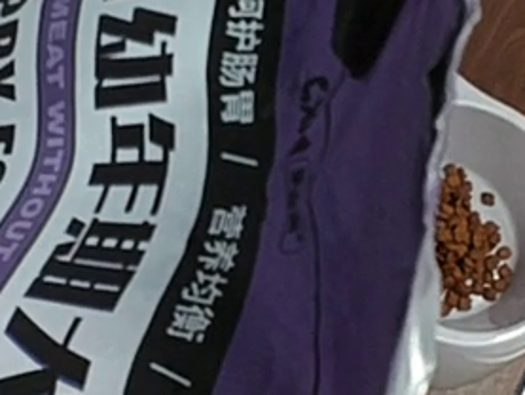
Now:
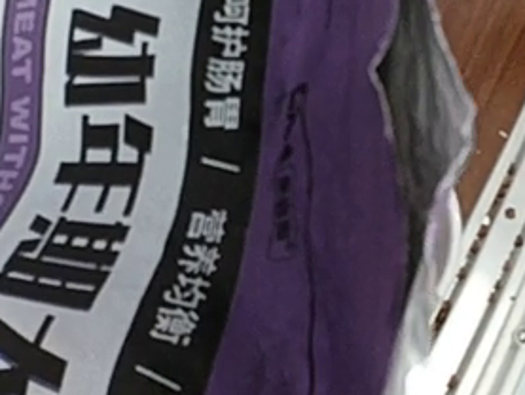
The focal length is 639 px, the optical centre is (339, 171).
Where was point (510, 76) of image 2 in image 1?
out of view
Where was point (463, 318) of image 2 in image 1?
out of view
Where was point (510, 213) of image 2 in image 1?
out of view
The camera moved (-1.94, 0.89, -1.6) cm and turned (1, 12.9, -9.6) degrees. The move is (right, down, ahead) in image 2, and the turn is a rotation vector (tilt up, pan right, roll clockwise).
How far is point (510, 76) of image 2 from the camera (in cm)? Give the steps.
In image 1: out of view, so can't triangulate
Estimated depth ≈ 50.5 cm
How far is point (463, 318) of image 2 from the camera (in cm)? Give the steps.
In image 1: out of view, so can't triangulate
Estimated depth ≈ 40.4 cm
